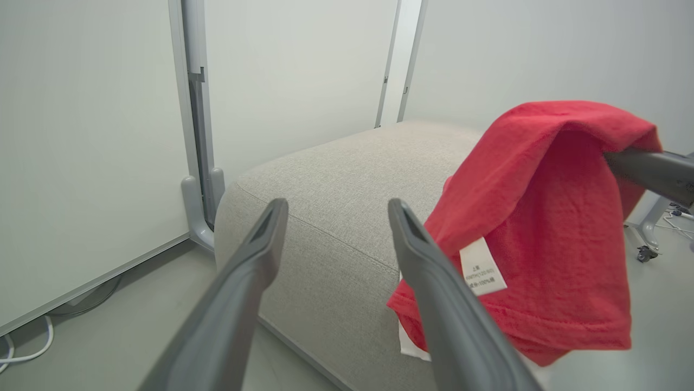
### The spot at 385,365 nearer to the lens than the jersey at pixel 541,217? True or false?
false

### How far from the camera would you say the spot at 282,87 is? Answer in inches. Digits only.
32.5

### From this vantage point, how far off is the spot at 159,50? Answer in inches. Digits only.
20.2

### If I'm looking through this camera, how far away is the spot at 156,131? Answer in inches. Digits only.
22.0

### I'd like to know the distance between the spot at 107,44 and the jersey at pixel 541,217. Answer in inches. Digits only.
26.2

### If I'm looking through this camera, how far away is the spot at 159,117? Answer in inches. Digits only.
21.9

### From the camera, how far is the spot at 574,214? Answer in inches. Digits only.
6.0

